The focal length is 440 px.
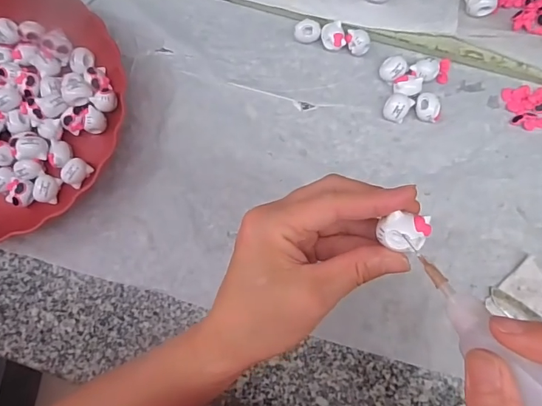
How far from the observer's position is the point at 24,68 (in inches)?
16.98

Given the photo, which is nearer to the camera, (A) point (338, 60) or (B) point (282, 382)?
(B) point (282, 382)

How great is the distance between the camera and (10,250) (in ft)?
1.372

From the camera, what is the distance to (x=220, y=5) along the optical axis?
17.66 inches

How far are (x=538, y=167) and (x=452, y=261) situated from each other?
118 mm

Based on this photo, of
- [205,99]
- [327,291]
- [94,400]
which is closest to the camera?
[327,291]

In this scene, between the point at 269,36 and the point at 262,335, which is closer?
the point at 262,335

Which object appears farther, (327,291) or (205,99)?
(205,99)

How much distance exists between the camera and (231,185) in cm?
41.2

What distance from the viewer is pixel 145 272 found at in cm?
40.7

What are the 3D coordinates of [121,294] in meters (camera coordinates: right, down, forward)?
(-0.139, 0.084, 0.405)

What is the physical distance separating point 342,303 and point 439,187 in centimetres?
13.8

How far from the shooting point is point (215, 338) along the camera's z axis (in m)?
0.232

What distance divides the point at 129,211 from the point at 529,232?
368 mm

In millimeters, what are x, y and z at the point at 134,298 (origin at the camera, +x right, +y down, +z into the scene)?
(-126, 88, 404)

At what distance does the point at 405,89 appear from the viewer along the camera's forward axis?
1.315 ft

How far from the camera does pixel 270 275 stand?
217mm

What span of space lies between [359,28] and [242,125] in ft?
0.470

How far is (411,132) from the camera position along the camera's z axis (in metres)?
0.410

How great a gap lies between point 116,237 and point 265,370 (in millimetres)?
184

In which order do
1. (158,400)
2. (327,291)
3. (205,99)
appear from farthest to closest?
(205,99) → (158,400) → (327,291)

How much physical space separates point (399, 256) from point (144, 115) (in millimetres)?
301

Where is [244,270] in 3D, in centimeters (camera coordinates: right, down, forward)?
(-1.3, 3.4, 22.1)
